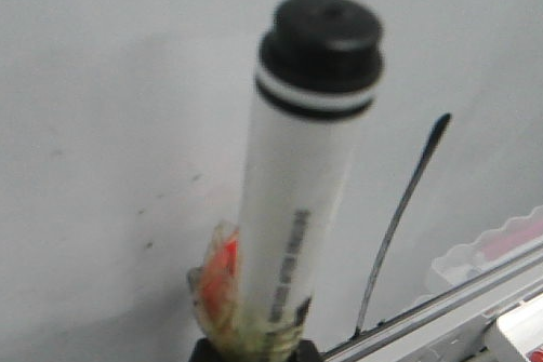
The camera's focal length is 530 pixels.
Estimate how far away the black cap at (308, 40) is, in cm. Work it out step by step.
Real size ~ 1.3 cm
Opposite edges: (267, 34), (379, 52)
Size in the image = sqrt((379 - 267)**2 + (52 - 34)**2) = 113 px
Distance = focal length * real size / size in the image = 530 * 1.3 / 113 = 6.1 cm
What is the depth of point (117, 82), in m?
0.091
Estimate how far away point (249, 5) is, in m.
0.094
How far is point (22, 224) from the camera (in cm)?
10.2
